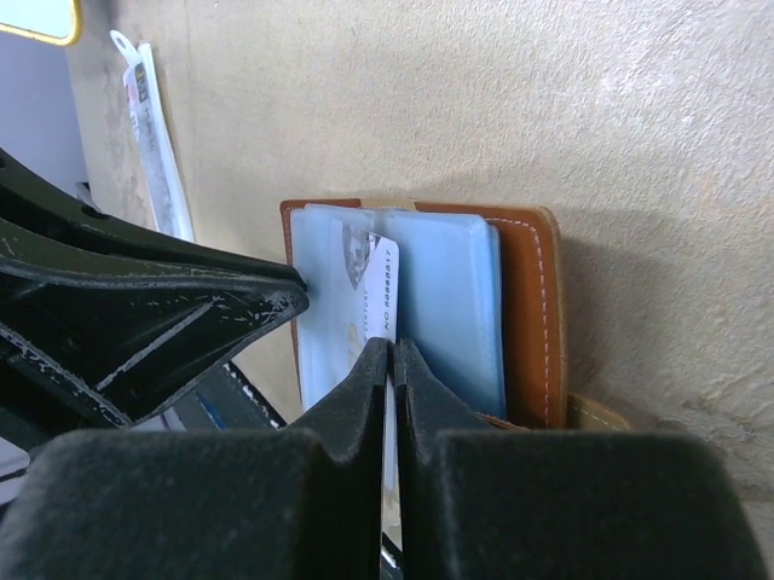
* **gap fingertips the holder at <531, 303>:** 6 centimetres
